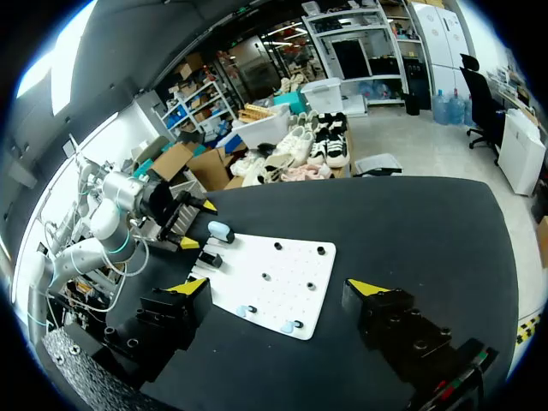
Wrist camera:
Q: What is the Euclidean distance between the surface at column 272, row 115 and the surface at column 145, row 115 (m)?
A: 4.49
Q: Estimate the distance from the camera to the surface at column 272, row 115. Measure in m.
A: 1.17
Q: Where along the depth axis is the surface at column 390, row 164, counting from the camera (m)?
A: 1.32
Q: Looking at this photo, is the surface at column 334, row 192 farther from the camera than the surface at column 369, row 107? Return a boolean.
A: false
